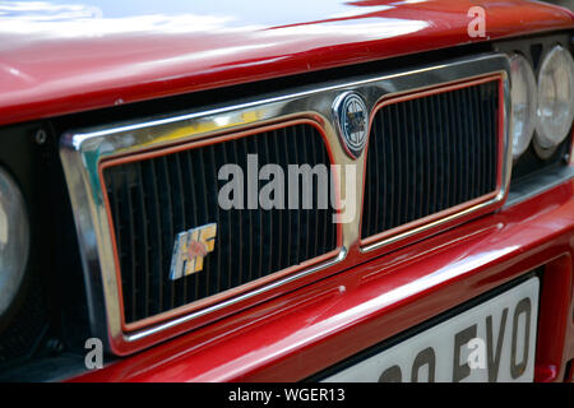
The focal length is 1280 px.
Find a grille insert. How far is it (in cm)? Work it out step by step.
Location: (195, 203)
Endpoints: (116, 249), (328, 165)
Apparent size = √((328 − 116)² + (249 − 165)²) = 228 px
True size ≈ 22.2 cm
Depth = focal length × true size ÷ apparent size = 1280 × 22.2 ÷ 228 = 124.6 cm
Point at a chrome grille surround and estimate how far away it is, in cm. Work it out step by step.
Location: (248, 119)
Endpoints: (79, 245), (508, 84)
Apparent size = √((508 − 79)² + (245 − 84)²) = 458 px
True size ≈ 43.5 cm
Depth = focal length × true size ÷ apparent size = 1280 × 43.5 ÷ 458 = 121.6 cm
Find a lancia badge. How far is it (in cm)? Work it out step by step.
Location: (352, 123)
Endpoints: (347, 92), (356, 157)
Apparent size = √((356 − 347)² + (157 − 92)²) = 66 px
True size ≈ 7.0 cm
Depth = focal length × true size ÷ apparent size = 1280 × 7.0 ÷ 66 = 135.8 cm
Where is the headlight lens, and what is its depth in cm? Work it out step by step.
Location: (522, 103)
Endpoints: (519, 156), (521, 55)
Apparent size = √((521 − 519)² + (156 − 55)²) = 101 px
True size ≈ 13.2 cm
Depth = focal length × true size ÷ apparent size = 1280 × 13.2 ÷ 101 = 167.3 cm
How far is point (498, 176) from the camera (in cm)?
162.2
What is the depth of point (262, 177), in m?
1.30
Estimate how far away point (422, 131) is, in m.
1.49
